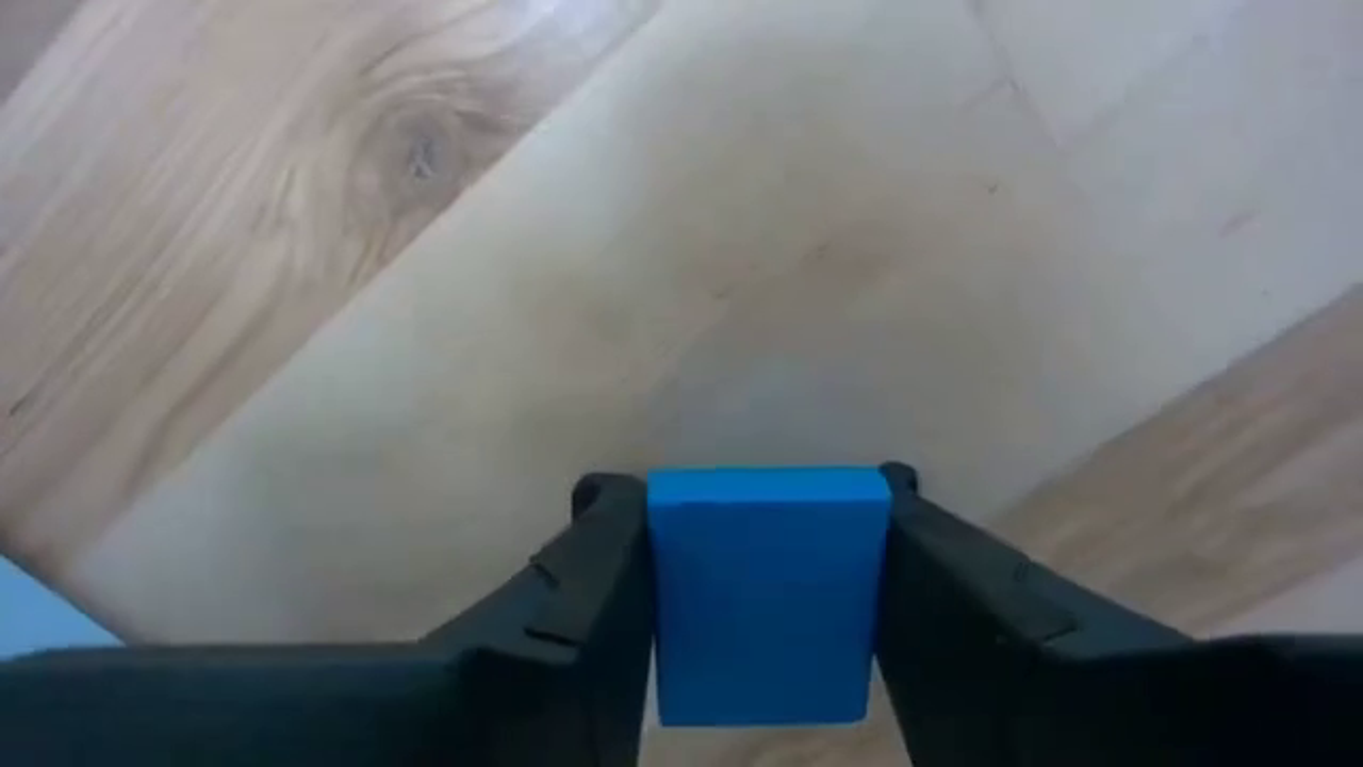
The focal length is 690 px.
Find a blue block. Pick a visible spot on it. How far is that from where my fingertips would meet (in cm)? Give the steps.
Where the fingertips would meet: at (752, 512), depth ≈ 11.0 cm
Blue block: at (769, 533), depth ≈ 8.6 cm
Ahead = object depth - fingertip depth = 8.6 - 11.0 = -2.4 cm
Right of the fingertips ≈ 0.0 cm
Down from the fingertips ≈ -0.1 cm
Straight-line distance = sqrt(ahead^2 + right^2 + down^2) = sqrt((-2.4)^2 + 0.0^2 + (-0.1)^2) = 2.4 cm
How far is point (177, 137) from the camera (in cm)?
7.8
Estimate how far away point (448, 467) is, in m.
0.10
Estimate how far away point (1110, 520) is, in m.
0.10
